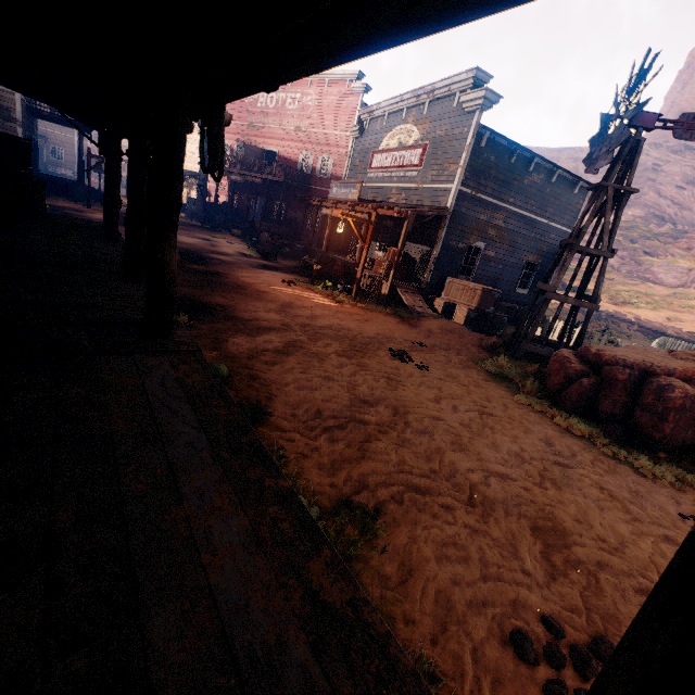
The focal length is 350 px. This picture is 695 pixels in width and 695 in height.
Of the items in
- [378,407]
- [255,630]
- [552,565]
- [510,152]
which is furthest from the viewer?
[510,152]

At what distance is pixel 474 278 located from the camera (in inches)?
615

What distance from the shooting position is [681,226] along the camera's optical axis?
2109 inches

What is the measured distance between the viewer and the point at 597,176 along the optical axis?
64.7m

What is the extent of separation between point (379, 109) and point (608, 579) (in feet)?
68.3

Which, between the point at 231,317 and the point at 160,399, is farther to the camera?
the point at 231,317

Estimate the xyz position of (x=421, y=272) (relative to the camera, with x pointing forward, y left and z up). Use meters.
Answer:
(14.79, -3.17, 3.21)

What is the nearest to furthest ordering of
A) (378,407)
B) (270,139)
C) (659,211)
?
1. (378,407)
2. (270,139)
3. (659,211)

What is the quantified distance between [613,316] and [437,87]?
87.4ft

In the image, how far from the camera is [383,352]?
8.45 meters

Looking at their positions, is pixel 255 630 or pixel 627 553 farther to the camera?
pixel 627 553

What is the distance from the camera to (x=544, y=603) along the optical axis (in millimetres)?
2980

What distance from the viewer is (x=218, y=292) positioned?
32.8 ft

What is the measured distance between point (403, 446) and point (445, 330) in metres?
7.73

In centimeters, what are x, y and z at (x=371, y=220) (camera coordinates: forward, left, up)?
(1290, -91, 470)

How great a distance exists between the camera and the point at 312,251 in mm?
20578

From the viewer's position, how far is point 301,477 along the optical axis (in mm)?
3729

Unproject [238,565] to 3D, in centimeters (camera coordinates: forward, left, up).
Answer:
(166, 52, -104)

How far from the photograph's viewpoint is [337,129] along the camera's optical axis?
26062 mm

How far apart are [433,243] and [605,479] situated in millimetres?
10957

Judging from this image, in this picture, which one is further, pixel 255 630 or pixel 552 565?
pixel 552 565

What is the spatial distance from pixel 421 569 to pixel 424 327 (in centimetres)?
933

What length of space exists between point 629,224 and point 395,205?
59.5 m
